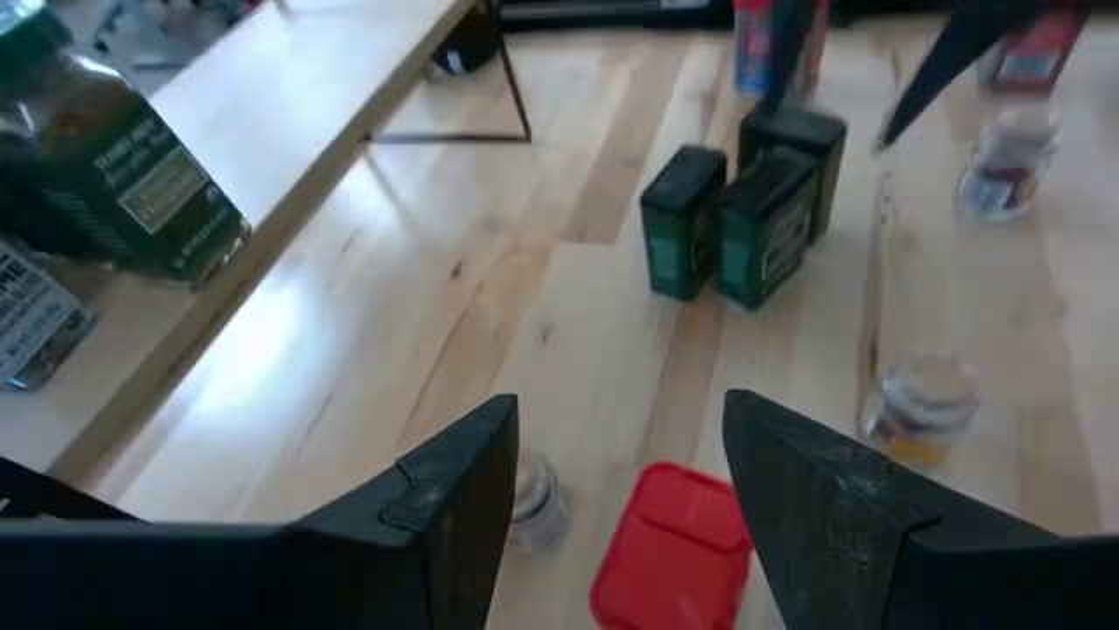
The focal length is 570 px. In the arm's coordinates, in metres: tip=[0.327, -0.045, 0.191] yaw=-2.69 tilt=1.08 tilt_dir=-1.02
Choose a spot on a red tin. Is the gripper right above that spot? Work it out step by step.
Red tin: pixel (674, 546)
Spot straight below the gripper: (654, 595)
Gap right in the picture: about 0.009 m
Gap up in the picture: about 0.016 m
Picture right, in the arm's axes = (cos(yaw), sin(yaw)) = (cos(-2.69), sin(-2.69)) = (-0.900, -0.436)
Picture up, in the arm's axes = (-sin(yaw), cos(yaw)) = (0.436, -0.900)
Move = gap right * picture right + gap up * picture up = 0.009 * (-0.900, -0.436) + 0.016 * (0.436, -0.900) = (-0.001, -0.018) m
Target = tip + move = (0.327, -0.045) + (-0.001, -0.018) = (0.326, -0.063) m
Distance to move = sqrt((-0.001)^2 + (-0.018)^2) = 0.018 m
Lined up (within 0.02 m)? 0.018 < 0.02, so yes
